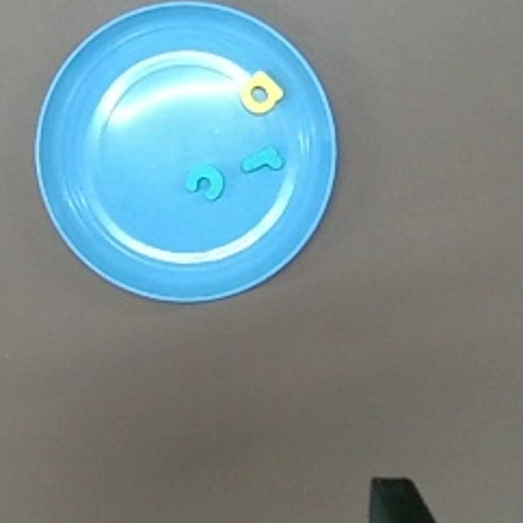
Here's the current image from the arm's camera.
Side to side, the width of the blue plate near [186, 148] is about 19.8cm.
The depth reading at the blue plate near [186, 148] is 56.6cm.
